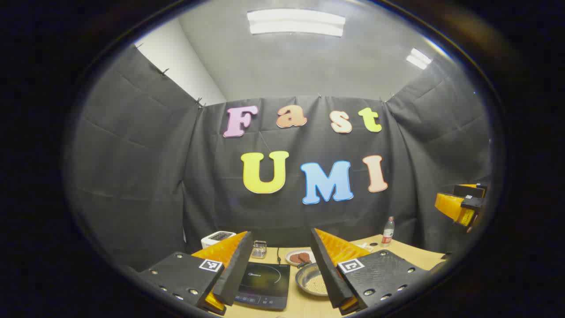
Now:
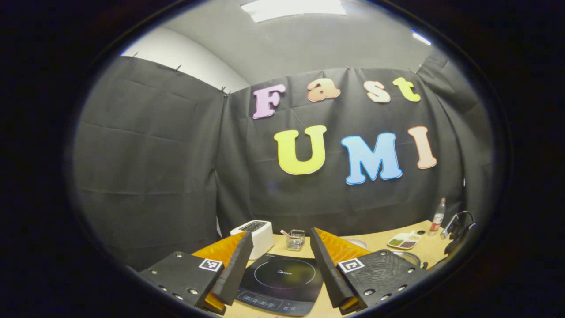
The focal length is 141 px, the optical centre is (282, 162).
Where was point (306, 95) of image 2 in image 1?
[275, 120]
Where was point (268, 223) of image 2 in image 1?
[233, 235]
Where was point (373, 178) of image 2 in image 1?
[327, 199]
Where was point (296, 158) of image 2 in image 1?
[259, 179]
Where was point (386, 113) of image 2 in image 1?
[345, 142]
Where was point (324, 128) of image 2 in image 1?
[286, 154]
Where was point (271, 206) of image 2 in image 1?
[234, 219]
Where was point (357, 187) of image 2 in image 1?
[312, 206]
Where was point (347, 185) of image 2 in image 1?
[303, 204]
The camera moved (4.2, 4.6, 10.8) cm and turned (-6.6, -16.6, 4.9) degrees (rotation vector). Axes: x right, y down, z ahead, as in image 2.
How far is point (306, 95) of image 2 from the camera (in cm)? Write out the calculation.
Match in image 1: (275, 120)
Lens distortion: too large to triangulate
Depth by eye ≈ 98.2 cm
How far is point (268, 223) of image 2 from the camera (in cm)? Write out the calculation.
Match in image 1: (233, 235)
Lens distortion: too large to triangulate
Depth by eye ≈ 67.3 cm
